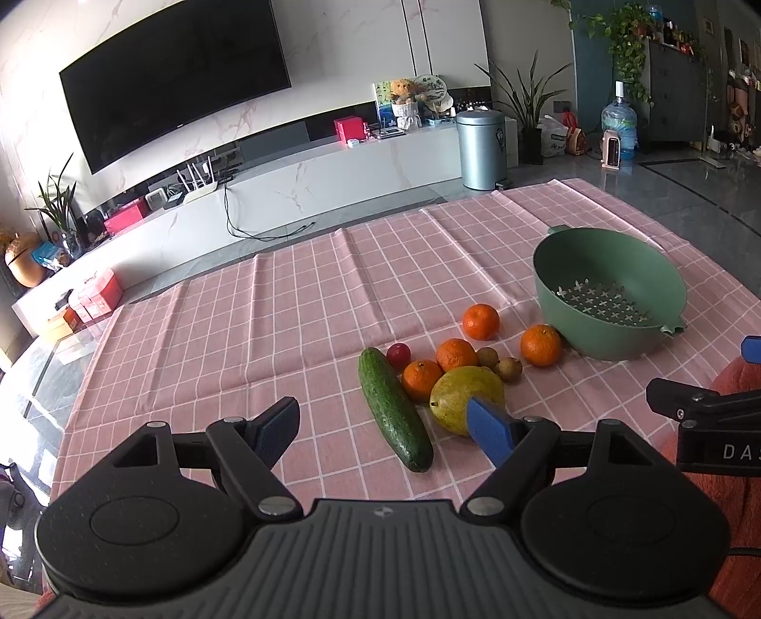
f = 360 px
How wide is the cucumber near (394, 408), so I know how far to open the claw? [inches] Reply in plain English.
=> That'd be about 1.5 inches.
Tell me which of the green colander bowl near (666, 276) and the tablecloth near (286, 310) is more distant from the lens. Reply in plain English.
=> the tablecloth
So how far away from us is the cucumber near (394, 408) in this picture? [inches] Reply in plain English.
=> 12.4 inches.
How far away from the viewer does the yellow-green pear-like fruit near (457, 391) sit? [inches] Reply in plain English.
=> The camera is 11.4 inches from the yellow-green pear-like fruit near (457, 391).
